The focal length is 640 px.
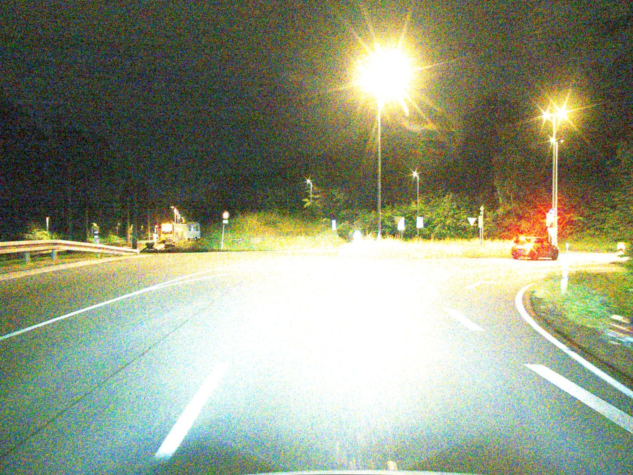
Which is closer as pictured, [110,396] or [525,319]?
[110,396]

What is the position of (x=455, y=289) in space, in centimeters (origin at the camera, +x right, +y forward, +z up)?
(415, 1900, -148)

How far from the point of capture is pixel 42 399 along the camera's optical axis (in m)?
5.83

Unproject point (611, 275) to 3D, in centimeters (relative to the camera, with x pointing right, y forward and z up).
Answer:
(1240, 2648, -154)

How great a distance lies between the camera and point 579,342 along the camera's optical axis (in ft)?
33.1

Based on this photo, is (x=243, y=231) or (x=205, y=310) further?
(x=243, y=231)

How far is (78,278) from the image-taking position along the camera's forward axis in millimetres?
18033

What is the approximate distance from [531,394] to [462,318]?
233 inches

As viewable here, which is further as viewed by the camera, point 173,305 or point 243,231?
point 243,231

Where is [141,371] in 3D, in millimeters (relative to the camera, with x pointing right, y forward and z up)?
(-1886, 6948, -1377)

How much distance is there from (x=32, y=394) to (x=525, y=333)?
7390mm

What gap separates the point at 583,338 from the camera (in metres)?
10.3

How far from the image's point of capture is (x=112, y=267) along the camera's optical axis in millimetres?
22727

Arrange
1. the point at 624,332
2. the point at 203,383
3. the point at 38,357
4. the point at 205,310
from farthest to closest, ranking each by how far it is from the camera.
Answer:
the point at 205,310 > the point at 624,332 > the point at 38,357 > the point at 203,383

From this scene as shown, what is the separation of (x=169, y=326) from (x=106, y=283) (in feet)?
25.4

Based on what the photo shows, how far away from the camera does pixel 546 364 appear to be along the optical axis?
25.3 feet

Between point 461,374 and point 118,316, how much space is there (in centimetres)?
643

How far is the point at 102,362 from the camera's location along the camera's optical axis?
7.36 metres

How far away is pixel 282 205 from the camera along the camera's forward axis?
68817 mm

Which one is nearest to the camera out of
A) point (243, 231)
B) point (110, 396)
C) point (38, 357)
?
point (110, 396)

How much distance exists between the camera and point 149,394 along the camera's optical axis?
19.8 ft

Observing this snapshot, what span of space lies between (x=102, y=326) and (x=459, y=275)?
62.0 ft

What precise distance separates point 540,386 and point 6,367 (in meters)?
5.74
